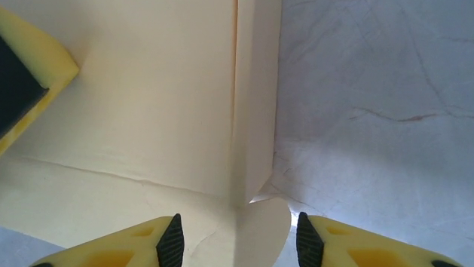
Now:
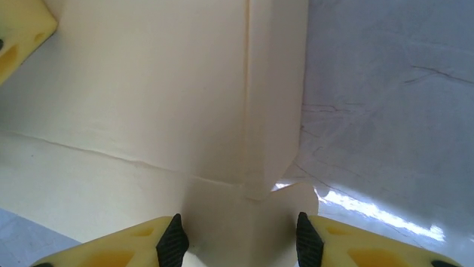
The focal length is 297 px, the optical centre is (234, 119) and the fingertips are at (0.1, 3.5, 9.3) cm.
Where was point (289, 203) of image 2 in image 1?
[267, 213]
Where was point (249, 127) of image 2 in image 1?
[233, 152]
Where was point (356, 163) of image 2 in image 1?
[316, 181]
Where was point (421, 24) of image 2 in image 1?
[358, 77]
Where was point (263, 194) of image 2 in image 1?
[245, 205]
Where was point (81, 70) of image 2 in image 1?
[95, 105]
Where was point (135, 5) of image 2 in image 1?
[145, 58]
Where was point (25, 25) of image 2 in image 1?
[59, 74]
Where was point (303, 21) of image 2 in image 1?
[274, 72]
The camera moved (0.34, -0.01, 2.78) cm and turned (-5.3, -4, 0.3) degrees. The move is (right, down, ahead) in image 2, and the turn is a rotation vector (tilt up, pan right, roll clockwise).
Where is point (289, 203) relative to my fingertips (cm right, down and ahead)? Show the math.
Same point in image 1: (267, 213)
Lens distortion: small
Without the rotation = (267, 213) rotated by (5.3, 4, -0.3) degrees = (288, 184)
Disparity in y = 184 - 203 = -19 px
Pixels from centre = 184 - 119 = 65 px
Depth = (focal length * move down - pixels from centre * move ahead) / disparity = (297 * (-0.01) - 65 * 2.78) / (-19) = (-2.97 - 180.7) / (-19) = -183.67 / (-19) = 9.7 cm
Right of the camera = (x - centre x) * depth / focal length = (289 - 234) * 9.7 / 297 = 1.8 cm
Down from the camera = (y - centre y) * depth / focal length = (203 - 119) * 9.7 / 297 = 2.7 cm
From the fingertips = (right, down, depth) - fingertips = (1.8, 2.7, 9.7) - (0.1, 3.5, 9.3) = (1.7, -0.8, 0.4) cm
Between the fingers? maybe
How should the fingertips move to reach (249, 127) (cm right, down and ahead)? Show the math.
Same point in image 1: (233, 152)
Lens distortion: small
Without the rotation = (233, 152) rotated by (5.3, 4, -0.3) degrees = (254, 124)
Disparity in x = 254 - 249 = 5 px, too small to triangulate
Estimated depth ~ 7.9 cm
Right of the camera = (x - centre x) * depth / focal length = (249 - 234) * 7.9 / 297 = 0.4 cm
Down from the camera = (y - centre y) * depth / focal length = (127 - 119) * 7.9 / 297 = 0.2 cm
From the fingertips = (right, down, depth) - fingertips = (0.4, 0.2, 7.9) - (0.1, 3.5, 9.3) = (0.3, -3.3, -1.4) cm
Between the fingers? no
